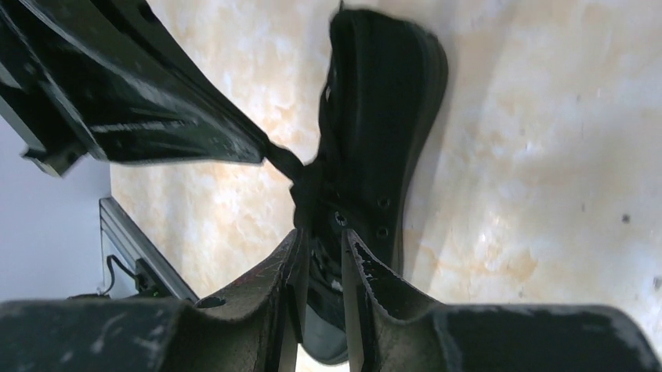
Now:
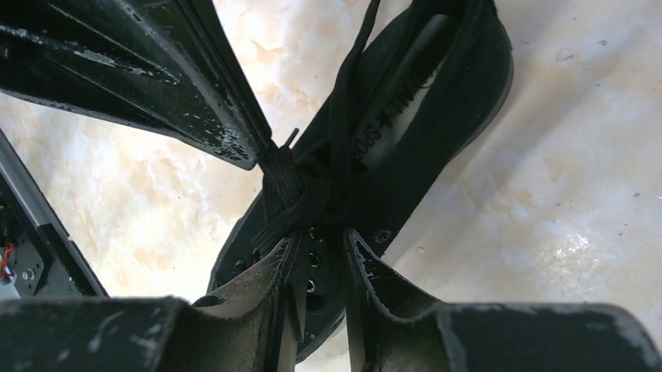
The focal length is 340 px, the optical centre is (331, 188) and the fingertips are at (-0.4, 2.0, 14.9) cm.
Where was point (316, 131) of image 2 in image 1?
[320, 146]
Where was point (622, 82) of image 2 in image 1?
[525, 20]
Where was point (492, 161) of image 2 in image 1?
[460, 120]
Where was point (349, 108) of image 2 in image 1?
[328, 120]
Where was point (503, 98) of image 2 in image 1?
[441, 71]
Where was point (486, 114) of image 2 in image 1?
[424, 89]
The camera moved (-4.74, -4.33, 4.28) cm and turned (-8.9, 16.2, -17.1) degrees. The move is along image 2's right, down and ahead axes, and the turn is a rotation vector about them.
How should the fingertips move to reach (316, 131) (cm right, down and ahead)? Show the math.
Same point in image 1: (320, 146)
Lens distortion: small
With the camera's turn undone = (320, 146) rotated by (8.9, -16.2, 17.1) degrees = (242, 72)
Parallax in x = 242 - 316 = -74 px
Pixels from centre = 242 - 331 = -89 px
Depth = (focal length * move right - pixels from centre * move ahead) / parallax = (340 * (-4.74) - (-89) * 4.28) / (-74) = (-1611.6 - (-380.92)) / (-74) = -1230.68 / (-74) = 16.6 cm
Right of the camera = (x - centre x) * depth / focal length = (316 - 331) * 16.6 / 340 = -0.7 cm
Down from the camera = (y - centre y) * depth / focal length = (131 - 188) * 16.6 / 340 = -2.8 cm
From the fingertips = (right, down, depth) - fingertips = (-0.7, -2.8, 16.6) - (-0.4, 2.0, 14.9) = (-0.3, -4.8, 1.7) cm
Would the fingertips close on that exact spot? no
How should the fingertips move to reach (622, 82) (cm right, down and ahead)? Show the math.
Same point in image 1: (525, 20)
Lens distortion: small
With the camera's turn undone = (525, 20) rotated by (8.9, -16.2, 17.1) degrees = (467, 26)
Parallax in x = 467 - 622 = -155 px
Pixels from centre = 467 - 331 = 136 px
Depth = (focal length * move right - pixels from centre * move ahead) / parallax = (340 * (-4.74) - 136 * 4.28) / (-155) = (-1611.6 - 582.08) / (-155) = -2193.68 / (-155) = 14.2 cm
Right of the camera ≈ 12.4 cm
Down from the camera ≈ -4.5 cm
From the fingertips = (right, down, depth) - fingertips = (12.4, -4.5, 14.2) - (-0.4, 2.0, 14.9) = (12.8, -6.5, -0.7) cm
Would the fingertips close on that exact spot? no
